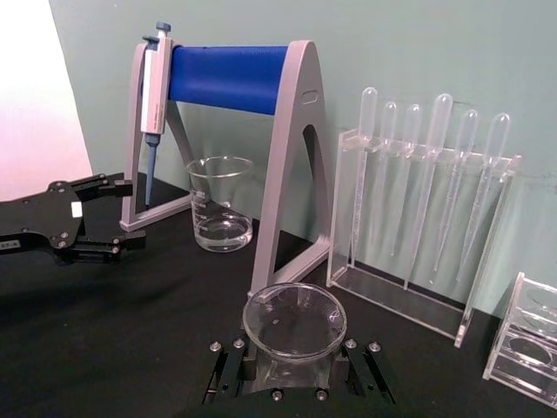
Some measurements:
Question: How big is the depth gap between the spot at [93, 217] and the spot at [308, 311] in inches? Return JSON.
Answer: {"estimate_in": 16.9}

Question: How big is the depth gap between the spot at [305, 35] and the spot at [74, 374] in inches? Return JSON.
Answer: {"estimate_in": 4.2}

Question: How big is the depth gap between the spot at [133, 339] and the spot at [368, 392] in inches? Return JSON.
Answer: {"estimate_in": 9.0}

Question: From the spot at [74, 374], how far is the spot at [133, 339] in inches? Return JSON.
Answer: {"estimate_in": 2.3}

Question: What's the depth to the spot at [201, 135] in inches? Return JSON.
Answer: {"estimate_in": 24.6}

Question: In the actual world, the spot at [93, 217] is how far from the spot at [305, 35] in inches? Return JSON.
Answer: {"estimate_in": 17.9}

